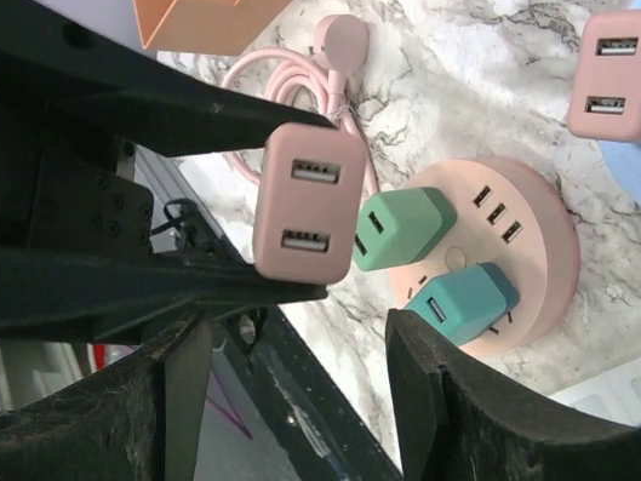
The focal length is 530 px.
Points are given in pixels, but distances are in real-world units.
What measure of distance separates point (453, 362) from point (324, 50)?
0.929ft

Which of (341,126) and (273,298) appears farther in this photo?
(341,126)

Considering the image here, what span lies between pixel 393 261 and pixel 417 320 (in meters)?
0.152

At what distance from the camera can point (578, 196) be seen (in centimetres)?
25.4

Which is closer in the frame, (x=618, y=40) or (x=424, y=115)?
(x=618, y=40)

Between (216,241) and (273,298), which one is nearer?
(273,298)

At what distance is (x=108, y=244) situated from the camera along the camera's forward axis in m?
0.186

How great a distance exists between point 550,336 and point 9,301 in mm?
249

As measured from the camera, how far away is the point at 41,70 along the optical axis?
14.4cm

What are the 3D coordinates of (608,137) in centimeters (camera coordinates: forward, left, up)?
(17.1, -9.5, 3.4)

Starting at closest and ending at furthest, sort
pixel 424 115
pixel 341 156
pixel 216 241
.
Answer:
pixel 341 156 < pixel 424 115 < pixel 216 241

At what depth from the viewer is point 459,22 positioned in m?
0.297

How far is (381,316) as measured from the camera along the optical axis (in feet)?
1.251

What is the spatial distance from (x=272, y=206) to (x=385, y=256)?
14.7 cm

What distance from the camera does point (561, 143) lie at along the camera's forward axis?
0.258m

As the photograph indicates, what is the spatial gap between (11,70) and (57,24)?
1.8cm

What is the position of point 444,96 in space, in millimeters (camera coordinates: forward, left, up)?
(312, -73, 85)

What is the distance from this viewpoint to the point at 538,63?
0.863 feet

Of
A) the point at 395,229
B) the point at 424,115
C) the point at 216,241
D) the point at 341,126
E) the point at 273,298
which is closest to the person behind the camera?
the point at 273,298

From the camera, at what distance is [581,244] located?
256 millimetres

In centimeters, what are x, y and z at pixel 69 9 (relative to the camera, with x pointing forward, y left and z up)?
(60.6, 28.8, 26.5)

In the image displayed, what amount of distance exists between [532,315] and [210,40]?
34.9cm

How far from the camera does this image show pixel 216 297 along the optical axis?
0.152 m
